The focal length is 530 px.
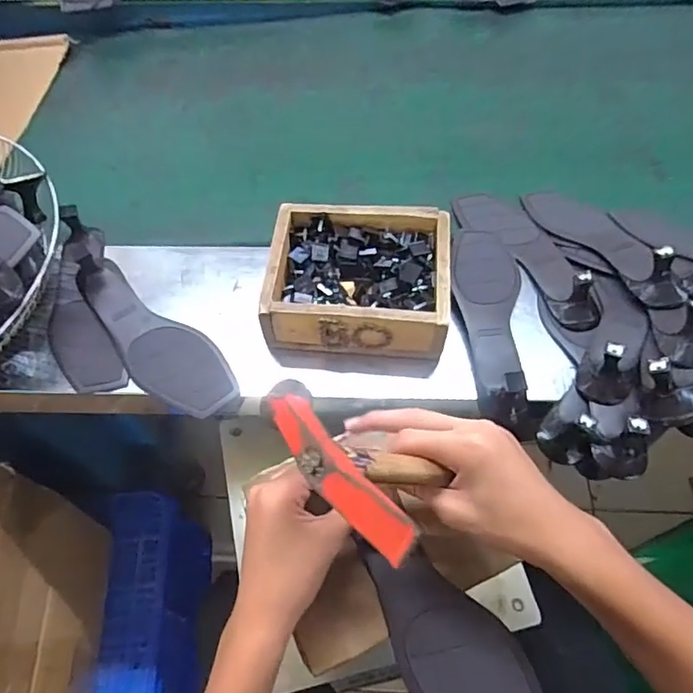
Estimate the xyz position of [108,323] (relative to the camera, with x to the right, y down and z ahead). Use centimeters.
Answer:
(-24.7, -2.4, 55.2)

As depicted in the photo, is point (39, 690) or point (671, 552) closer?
point (39, 690)

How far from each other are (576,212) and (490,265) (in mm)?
152

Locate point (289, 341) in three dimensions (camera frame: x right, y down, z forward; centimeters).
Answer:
(-5.6, -0.5, 52.4)

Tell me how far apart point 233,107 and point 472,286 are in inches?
21.59

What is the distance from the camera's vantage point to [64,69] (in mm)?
916

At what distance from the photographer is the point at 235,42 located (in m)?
0.948

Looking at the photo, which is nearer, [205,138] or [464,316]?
[464,316]

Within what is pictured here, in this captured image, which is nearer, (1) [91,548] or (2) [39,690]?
(2) [39,690]

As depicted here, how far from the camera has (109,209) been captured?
28.25 inches

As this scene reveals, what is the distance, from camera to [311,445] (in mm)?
308

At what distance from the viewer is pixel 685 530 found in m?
0.714

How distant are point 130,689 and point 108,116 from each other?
35.56 inches

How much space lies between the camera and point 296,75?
917 mm

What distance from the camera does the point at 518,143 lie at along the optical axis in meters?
0.767

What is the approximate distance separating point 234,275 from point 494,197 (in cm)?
34.8

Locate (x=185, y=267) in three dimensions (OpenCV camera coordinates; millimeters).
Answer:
(-186, -91, 616)

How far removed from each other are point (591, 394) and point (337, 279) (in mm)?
273

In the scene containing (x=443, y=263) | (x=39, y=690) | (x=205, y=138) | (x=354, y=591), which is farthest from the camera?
(x=205, y=138)

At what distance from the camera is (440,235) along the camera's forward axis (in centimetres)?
55.2

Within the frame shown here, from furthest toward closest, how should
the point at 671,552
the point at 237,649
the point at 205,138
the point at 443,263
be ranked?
the point at 205,138, the point at 671,552, the point at 443,263, the point at 237,649

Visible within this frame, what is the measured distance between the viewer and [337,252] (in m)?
0.574

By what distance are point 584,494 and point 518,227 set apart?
2.747ft
